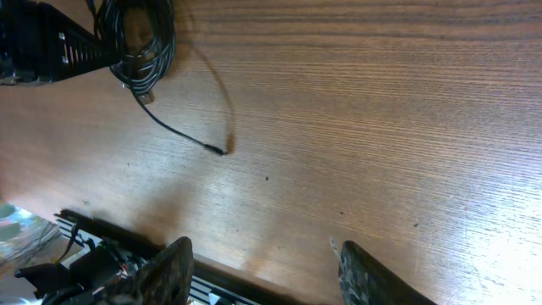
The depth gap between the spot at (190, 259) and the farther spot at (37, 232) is 185.2 cm.
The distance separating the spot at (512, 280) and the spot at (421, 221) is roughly 8.1 cm.
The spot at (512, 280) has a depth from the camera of 22.6 cm.
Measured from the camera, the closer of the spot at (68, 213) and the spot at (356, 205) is the spot at (356, 205).
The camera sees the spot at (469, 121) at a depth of 20.0 cm.
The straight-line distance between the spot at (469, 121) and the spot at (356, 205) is 11.8 cm.
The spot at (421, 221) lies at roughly 24.4 cm from the camera.
